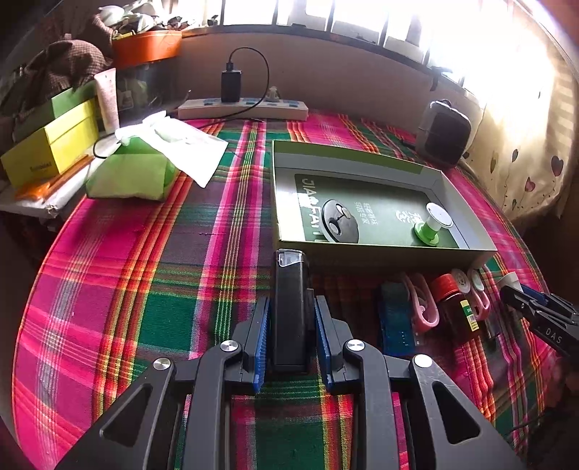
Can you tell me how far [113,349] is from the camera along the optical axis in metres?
0.099

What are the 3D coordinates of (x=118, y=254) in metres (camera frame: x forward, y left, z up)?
(0.145, 0.142, -0.008)

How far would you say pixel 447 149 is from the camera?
349 millimetres

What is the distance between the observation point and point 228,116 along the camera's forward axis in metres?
0.361

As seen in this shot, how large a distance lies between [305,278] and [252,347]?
52 mm

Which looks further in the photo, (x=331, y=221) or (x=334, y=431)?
(x=331, y=221)

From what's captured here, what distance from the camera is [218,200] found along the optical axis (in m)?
0.203

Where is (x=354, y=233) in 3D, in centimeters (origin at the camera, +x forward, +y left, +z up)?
(17.8, -5.4, 1.0)

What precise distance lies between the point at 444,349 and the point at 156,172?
28.6 cm

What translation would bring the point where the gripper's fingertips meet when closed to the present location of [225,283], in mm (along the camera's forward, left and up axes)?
(17, 43, 9)

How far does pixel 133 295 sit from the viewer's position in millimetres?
127

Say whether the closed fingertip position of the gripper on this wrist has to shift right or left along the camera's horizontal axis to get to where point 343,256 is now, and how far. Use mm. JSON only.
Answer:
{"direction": "right", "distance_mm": 36}

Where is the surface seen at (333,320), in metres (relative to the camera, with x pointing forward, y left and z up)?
(0.097, -0.020, -0.034)

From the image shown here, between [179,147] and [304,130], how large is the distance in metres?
0.221

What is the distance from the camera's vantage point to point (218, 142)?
0.263 metres

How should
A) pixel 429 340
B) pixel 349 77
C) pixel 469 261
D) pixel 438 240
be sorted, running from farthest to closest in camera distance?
pixel 349 77, pixel 438 240, pixel 469 261, pixel 429 340

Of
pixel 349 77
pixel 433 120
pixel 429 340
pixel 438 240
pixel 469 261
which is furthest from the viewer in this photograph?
pixel 349 77

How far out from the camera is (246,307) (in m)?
0.138

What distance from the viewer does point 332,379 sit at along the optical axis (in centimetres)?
6.6

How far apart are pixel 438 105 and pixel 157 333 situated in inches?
21.36

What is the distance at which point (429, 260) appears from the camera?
15.8 centimetres

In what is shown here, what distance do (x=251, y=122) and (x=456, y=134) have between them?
1.358 feet

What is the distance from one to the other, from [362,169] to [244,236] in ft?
0.563

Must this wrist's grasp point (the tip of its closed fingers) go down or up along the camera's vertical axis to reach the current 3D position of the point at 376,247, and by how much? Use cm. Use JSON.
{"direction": "up", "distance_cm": 3.4}

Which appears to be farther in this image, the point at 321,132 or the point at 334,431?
the point at 321,132

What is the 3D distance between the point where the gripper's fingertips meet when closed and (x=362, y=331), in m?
0.054

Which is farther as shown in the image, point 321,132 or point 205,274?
point 321,132
